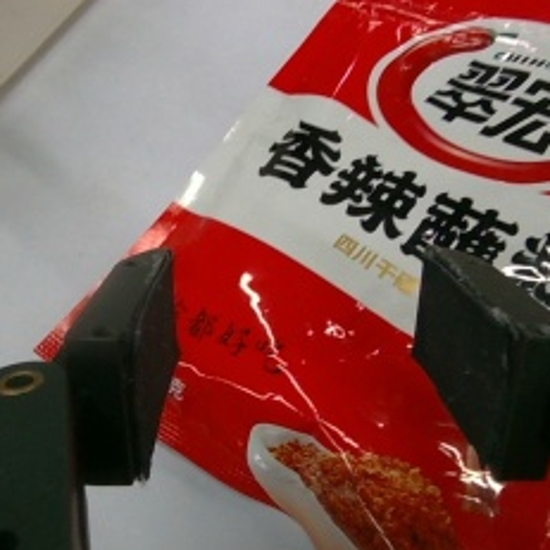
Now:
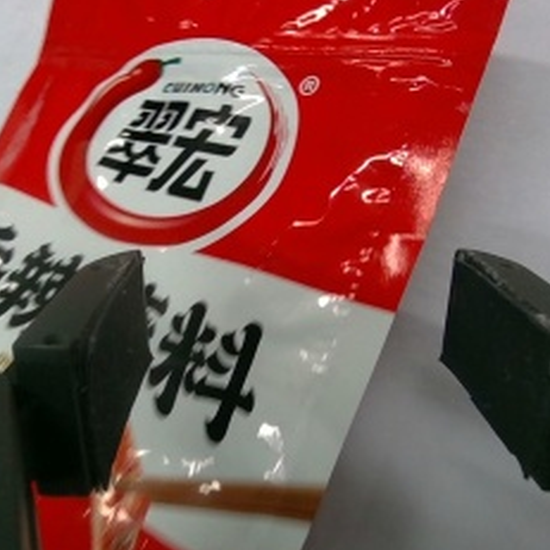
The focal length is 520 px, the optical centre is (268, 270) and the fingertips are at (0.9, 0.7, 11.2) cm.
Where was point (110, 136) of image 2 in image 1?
[437, 82]
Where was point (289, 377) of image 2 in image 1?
out of view
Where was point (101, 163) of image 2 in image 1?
[428, 101]
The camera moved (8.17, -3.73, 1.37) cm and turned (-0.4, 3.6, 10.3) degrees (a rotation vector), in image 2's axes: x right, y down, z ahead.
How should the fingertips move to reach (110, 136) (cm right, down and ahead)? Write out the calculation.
In image 1: (437, 82)
Lens distortion: small
Without the rotation = (437, 82) rotated by (0.4, -3.6, -10.3) degrees = (366, 57)
Shift in x = 366 - 110 = 256 px
Pixels from centre = 366 - 268 = 98 px
Depth = (focal length * move right - pixels from centre * move ahead) / shift = (520 * 8.17 - 98 * 1.37) / 256 = (4248.4 - 134.26) / 256 = 4114.14 / 256 = 16.1 cm
Right of the camera = (x - centre x) * depth / focal length = (110 - 268) * 16.1 / 520 = -4.9 cm
Down from the camera = (y - centre y) * depth / focal length = (136 - 270) * 16.1 / 520 = -4.1 cm
From the fingertips = (right, down, depth) - fingertips = (-4.9, -4.1, 16.1) - (0.9, 0.7, 11.2) = (-5.8, -4.8, 4.9) cm
Between the fingers? no
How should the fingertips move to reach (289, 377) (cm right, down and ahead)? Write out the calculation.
In image 1: out of view, so can't triangulate
Depth by eye: about 12.1 cm
Right of the camera = (x - centre x) * depth / focal length = (289 - 268) * 12.1 / 520 = 0.5 cm
Down from the camera = (y - centre y) * depth / focal length = (377 - 270) * 12.1 / 520 = 2.5 cm
From the fingertips = (right, down, depth) - fingertips = (0.5, 2.5, 12.1) - (0.9, 0.7, 11.2) = (-0.4, 1.8, 0.9) cm
Between the fingers? no
